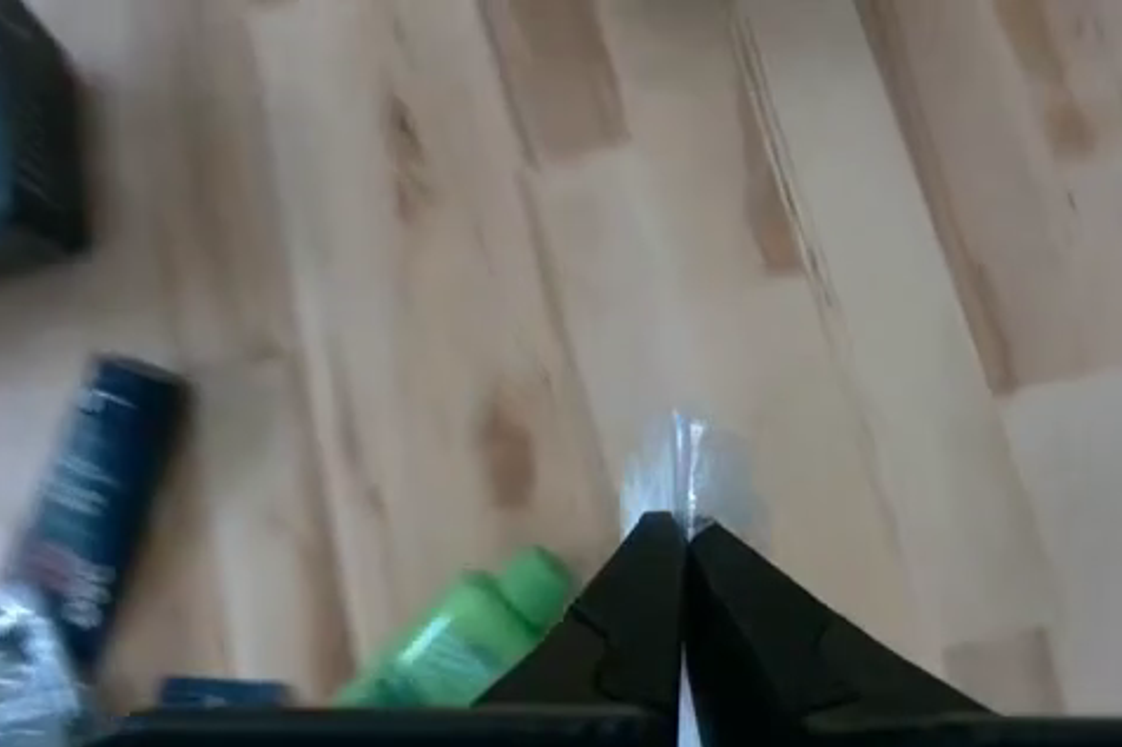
**Question:** The dark blue tube at <95, 510> — how long is it?
**Answer:** approximately 92 millimeters

**Question:** How wide do my fingers need to spread to hold the dark blue tube at <95, 510>?
**Answer:** approximately 37 millimeters

**Question:** Where along the depth axis is the dark blue tube at <95, 510>, counting from the camera?
**Answer:** approximately 253 millimeters

